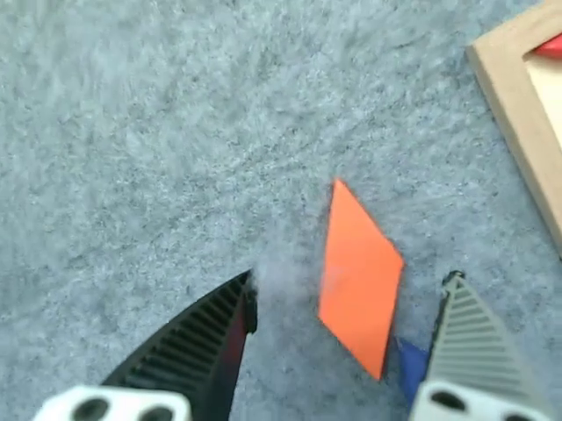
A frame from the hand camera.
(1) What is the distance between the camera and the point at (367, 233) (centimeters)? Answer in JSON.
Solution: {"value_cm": 12.6}
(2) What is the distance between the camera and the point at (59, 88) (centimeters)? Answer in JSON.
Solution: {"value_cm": 12.9}
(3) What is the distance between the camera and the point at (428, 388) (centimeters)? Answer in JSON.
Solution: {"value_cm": 7.2}
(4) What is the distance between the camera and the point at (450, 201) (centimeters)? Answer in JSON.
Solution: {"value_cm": 13.0}
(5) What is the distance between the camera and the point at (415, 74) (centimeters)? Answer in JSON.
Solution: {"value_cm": 11.9}
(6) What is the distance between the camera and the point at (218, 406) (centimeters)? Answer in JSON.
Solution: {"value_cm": 8.9}
